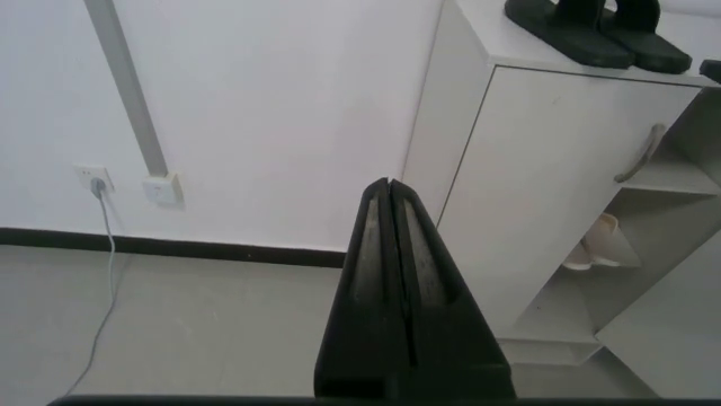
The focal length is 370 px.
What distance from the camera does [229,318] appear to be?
84.0 cm

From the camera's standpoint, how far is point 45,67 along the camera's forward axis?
61.4 cm

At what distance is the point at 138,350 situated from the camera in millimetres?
774

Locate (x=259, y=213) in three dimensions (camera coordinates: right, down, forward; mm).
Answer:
(-222, 19, 841)

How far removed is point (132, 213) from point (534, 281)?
84.8 cm

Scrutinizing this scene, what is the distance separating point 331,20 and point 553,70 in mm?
353

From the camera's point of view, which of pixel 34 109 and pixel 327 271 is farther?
pixel 327 271

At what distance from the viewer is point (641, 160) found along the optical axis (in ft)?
1.420

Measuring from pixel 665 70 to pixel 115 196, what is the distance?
0.953 m

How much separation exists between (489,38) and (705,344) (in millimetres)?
637

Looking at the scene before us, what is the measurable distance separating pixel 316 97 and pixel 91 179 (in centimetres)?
51.2

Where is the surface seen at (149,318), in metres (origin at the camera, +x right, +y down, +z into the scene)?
(-0.463, 0.253, 0.818)

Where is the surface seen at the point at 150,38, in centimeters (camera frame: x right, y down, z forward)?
(-33.2, -26.7, 59.1)

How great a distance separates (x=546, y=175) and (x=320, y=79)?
0.392 m

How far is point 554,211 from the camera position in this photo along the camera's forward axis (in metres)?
0.502

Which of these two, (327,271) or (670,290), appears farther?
(327,271)

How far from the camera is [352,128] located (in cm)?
69.3

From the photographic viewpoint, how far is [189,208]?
828 mm

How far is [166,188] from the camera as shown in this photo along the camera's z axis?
2.478 feet

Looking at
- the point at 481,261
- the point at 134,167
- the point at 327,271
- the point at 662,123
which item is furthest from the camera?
the point at 327,271

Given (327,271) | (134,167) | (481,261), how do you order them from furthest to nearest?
(327,271) → (134,167) → (481,261)

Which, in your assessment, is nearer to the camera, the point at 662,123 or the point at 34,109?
the point at 662,123

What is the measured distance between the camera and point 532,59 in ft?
1.165
